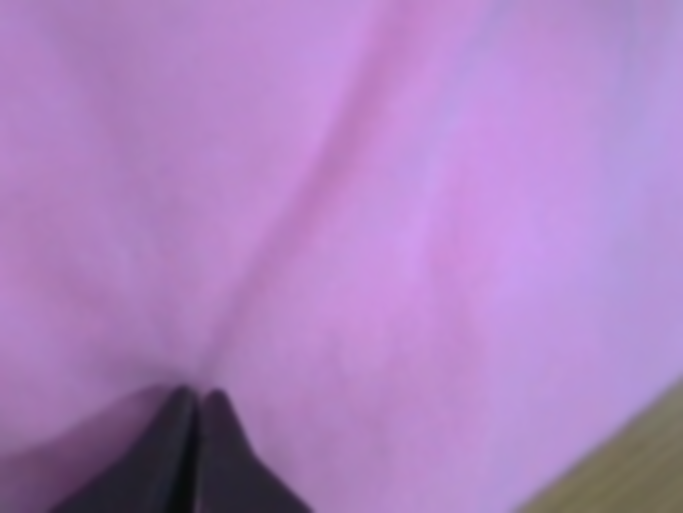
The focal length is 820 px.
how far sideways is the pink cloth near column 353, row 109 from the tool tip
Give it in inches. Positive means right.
1.2
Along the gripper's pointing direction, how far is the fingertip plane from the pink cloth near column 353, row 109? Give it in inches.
2.1
